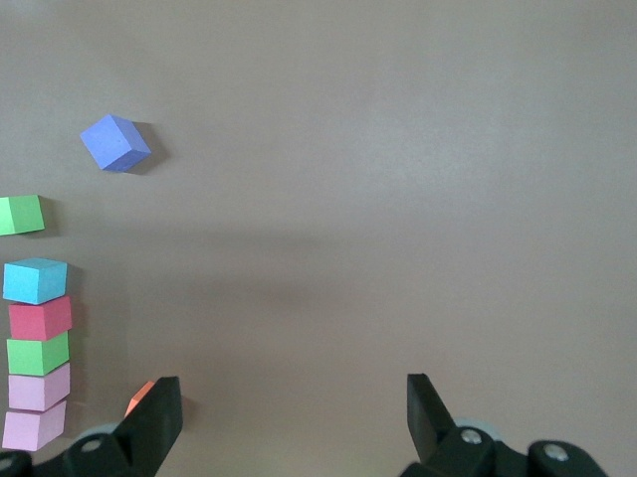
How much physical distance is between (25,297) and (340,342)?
51.3 cm

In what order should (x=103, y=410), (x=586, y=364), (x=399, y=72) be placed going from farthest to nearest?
(x=103, y=410)
(x=586, y=364)
(x=399, y=72)

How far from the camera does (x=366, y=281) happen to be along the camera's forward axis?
24.92 inches

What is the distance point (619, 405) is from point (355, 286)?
47.4 centimetres

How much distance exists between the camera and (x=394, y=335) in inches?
25.26

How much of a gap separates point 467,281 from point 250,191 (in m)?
0.380

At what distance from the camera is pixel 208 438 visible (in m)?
0.698

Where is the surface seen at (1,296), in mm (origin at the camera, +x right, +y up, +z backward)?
(-572, -102, -683)

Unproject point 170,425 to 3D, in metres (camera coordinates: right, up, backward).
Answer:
(-0.054, -0.067, -0.138)

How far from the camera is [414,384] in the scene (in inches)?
6.73

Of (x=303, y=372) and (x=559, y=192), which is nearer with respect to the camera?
(x=559, y=192)

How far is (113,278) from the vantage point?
0.669 m

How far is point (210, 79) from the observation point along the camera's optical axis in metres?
0.608

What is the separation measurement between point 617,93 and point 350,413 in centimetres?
65.5

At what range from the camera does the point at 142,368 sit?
27.10 inches

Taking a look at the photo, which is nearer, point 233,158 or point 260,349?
point 233,158

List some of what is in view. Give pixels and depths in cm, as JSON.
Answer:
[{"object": "purple block", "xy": [115, 141], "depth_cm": 57.0}]

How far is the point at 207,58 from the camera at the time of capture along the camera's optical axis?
0.603m
